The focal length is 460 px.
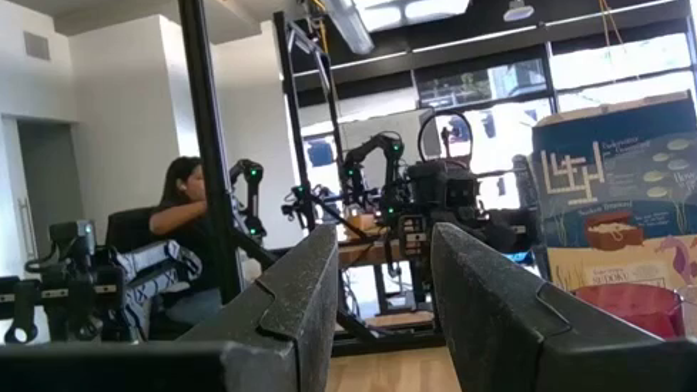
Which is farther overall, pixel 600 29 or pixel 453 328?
pixel 600 29

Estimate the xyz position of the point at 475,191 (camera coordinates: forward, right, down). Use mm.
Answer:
(638, 174, -6)

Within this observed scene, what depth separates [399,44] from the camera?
14.148ft

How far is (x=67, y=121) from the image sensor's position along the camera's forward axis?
3.79 m

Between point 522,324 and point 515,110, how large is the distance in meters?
4.39

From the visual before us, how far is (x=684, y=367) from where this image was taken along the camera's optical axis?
3.8cm

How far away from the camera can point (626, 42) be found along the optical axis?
390.8cm

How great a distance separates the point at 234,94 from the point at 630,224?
398.5 cm

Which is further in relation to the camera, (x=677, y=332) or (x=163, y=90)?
(x=163, y=90)

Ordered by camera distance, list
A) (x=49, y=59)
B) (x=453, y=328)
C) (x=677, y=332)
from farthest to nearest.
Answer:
(x=49, y=59) > (x=677, y=332) > (x=453, y=328)

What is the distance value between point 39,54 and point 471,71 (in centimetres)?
360.9

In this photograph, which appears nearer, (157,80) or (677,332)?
(677,332)

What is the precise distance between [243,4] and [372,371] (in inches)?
151.23

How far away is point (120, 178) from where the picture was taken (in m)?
3.81

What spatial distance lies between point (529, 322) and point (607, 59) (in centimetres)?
463.5

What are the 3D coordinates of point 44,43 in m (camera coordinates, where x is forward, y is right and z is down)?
(3.685, -2.447, -1.230)

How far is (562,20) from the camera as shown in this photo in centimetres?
400.0

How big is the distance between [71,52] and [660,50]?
500.1cm

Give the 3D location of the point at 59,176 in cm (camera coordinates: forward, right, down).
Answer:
(372.8, -232.2, -16.2)

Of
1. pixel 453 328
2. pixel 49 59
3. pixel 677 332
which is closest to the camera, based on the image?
pixel 453 328

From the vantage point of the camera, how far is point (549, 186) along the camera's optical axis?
2.068 feet

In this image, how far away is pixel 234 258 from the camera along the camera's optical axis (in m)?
0.77

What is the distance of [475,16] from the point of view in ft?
13.65
